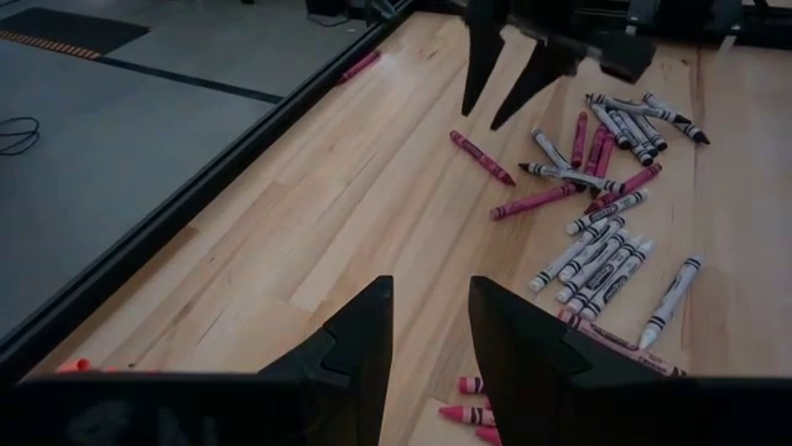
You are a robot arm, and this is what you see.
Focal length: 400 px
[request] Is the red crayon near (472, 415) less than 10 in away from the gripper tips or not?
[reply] Yep
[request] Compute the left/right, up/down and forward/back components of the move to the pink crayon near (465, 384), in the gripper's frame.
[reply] 1.2 in to the right, 4.5 in down, 3.8 in forward
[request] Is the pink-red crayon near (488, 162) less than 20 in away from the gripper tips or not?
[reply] Yep
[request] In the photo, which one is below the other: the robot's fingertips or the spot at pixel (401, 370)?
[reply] The spot at pixel (401, 370)
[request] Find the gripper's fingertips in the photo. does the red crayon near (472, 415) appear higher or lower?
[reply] Lower
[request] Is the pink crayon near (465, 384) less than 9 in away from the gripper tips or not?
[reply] Yep
